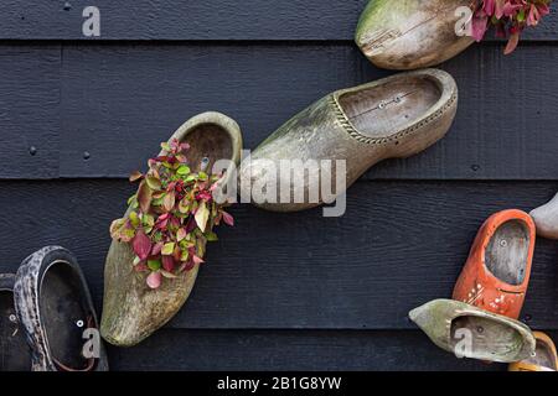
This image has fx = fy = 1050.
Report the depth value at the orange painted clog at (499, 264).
~128.2 centimeters
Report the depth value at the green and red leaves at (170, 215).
~120.6 centimeters
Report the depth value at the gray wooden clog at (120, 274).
~125.1 centimeters
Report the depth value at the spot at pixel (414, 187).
~130.5 centimeters
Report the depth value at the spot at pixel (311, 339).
~131.7 centimeters
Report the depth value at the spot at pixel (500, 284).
~124.9 centimeters
